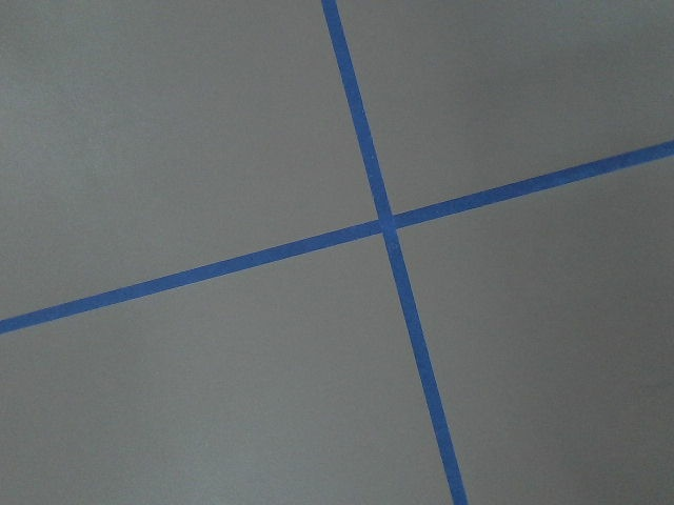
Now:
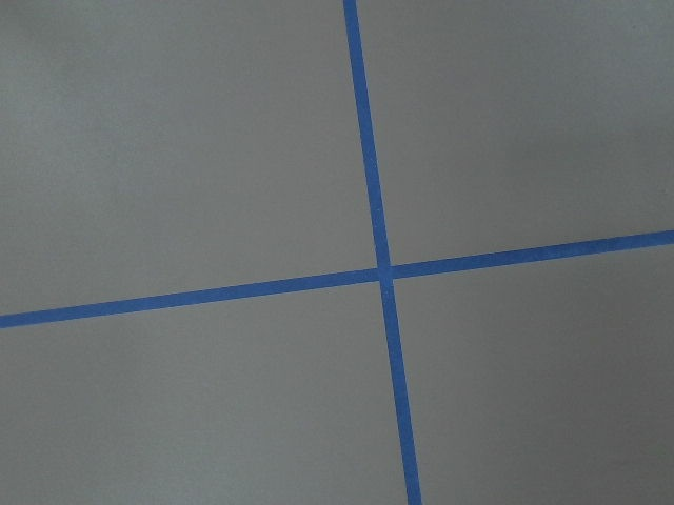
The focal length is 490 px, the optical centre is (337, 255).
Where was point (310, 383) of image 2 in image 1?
[324, 347]
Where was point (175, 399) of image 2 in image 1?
[189, 381]
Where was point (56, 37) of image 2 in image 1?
[8, 22]
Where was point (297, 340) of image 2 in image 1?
[305, 305]
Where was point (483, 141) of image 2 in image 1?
[474, 69]
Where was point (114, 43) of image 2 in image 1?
[69, 20]
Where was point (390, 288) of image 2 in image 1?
[394, 238]
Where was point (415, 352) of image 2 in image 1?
[429, 302]
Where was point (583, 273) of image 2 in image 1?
[596, 195]
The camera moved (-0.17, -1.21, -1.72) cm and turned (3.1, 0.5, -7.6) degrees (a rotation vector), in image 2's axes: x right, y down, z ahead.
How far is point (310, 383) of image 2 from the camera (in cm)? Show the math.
Same point in image 1: (324, 347)
Lens distortion: small
With the camera's turn undone = (324, 347) rotated by (-3.1, -0.5, 7.6) degrees = (306, 372)
Parallax in y = 372 - 383 = -11 px
Pixels from centre = 372 - 255 = 117 px
Depth = (focal length * move down - pixels from centre * move ahead) / parallax = (490 * (-1.21) - 117 * (-1.72)) / (-11) = (-592.9 - (-201.24)) / (-11) = -391.66 / (-11) = 35.6 cm
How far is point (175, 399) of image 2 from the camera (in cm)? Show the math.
Same point in image 1: (189, 381)
Lens distortion: small
With the camera's turn undone = (189, 381) rotated by (-3.1, -0.5, 7.6) degrees = (165, 389)
Parallax in x = 165 - 175 = -10 px
Pixels from centre = 165 - 337 = -172 px
Depth = (focal length * move right - pixels from centre * move ahead) / parallax = (490 * (-0.17) - (-172) * (-1.72)) / (-10) = (-83.3 - 295.84) / (-10) = -379.14 / (-10) = 37.9 cm
